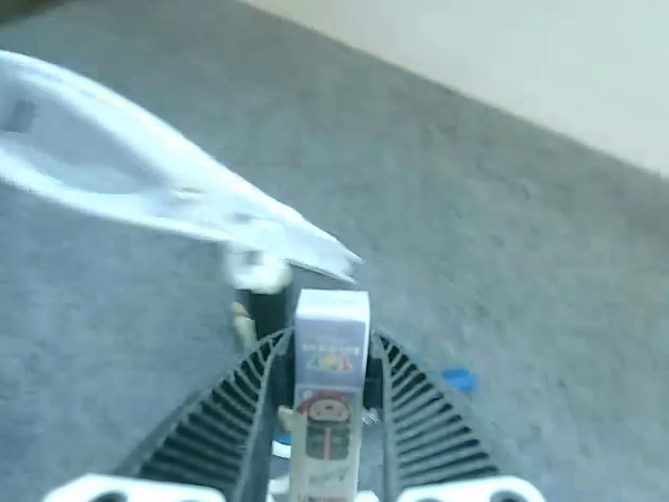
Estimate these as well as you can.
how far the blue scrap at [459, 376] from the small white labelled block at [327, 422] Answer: about 192 mm
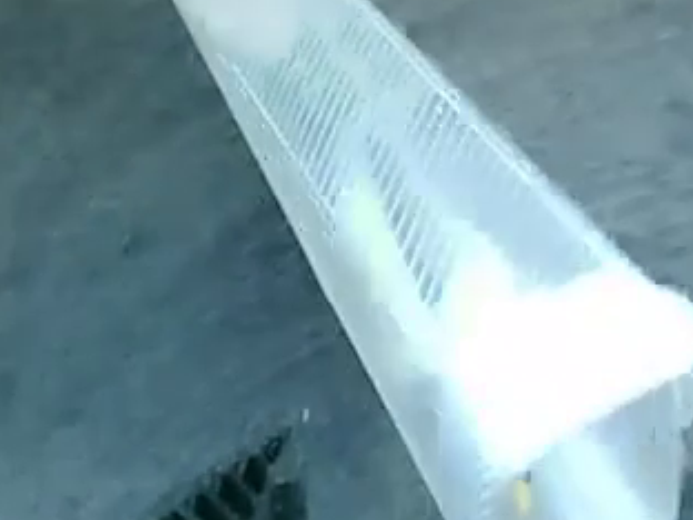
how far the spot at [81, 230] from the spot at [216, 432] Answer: about 81 mm
